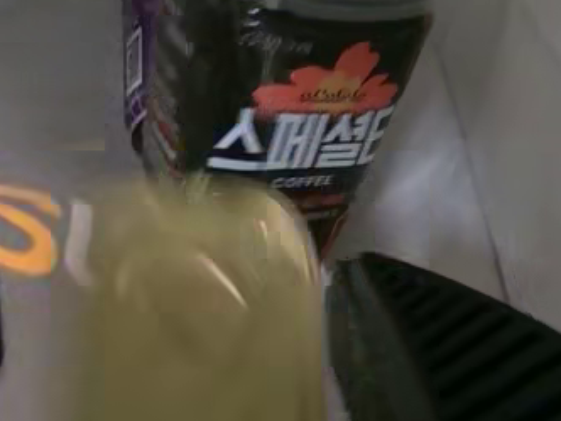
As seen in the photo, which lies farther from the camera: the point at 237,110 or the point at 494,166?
The point at 494,166
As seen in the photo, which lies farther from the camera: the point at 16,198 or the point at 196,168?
The point at 16,198
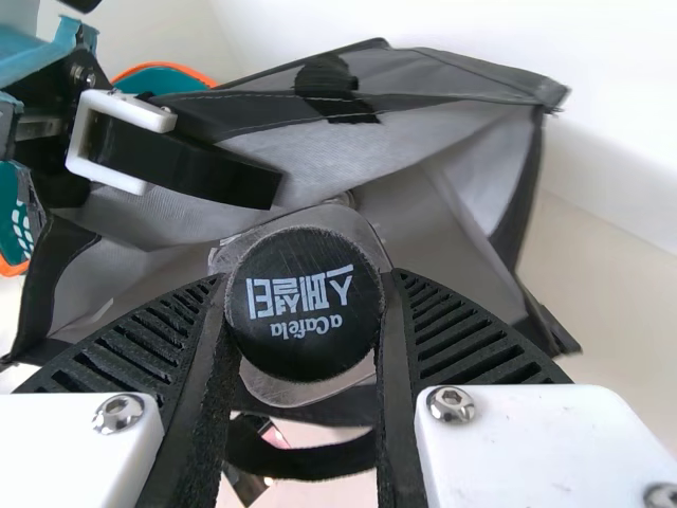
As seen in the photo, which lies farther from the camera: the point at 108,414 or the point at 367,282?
The point at 367,282
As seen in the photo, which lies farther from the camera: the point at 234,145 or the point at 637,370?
The point at 637,370
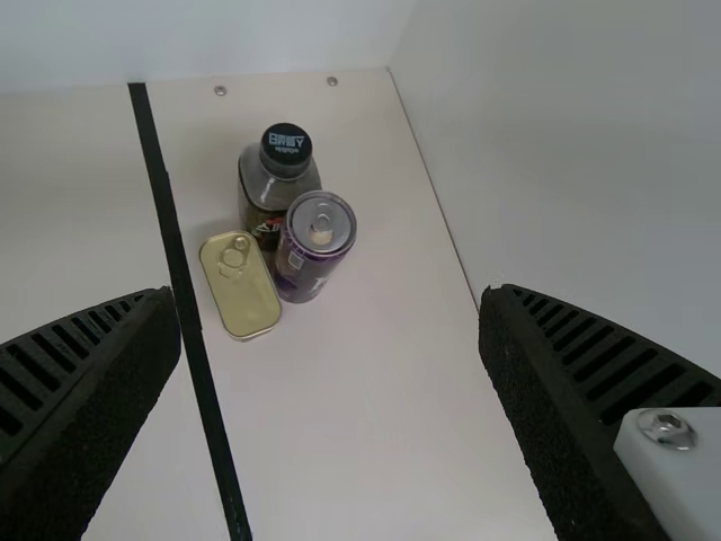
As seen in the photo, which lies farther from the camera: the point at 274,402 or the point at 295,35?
The point at 295,35
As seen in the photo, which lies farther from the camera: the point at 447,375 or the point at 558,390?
The point at 447,375
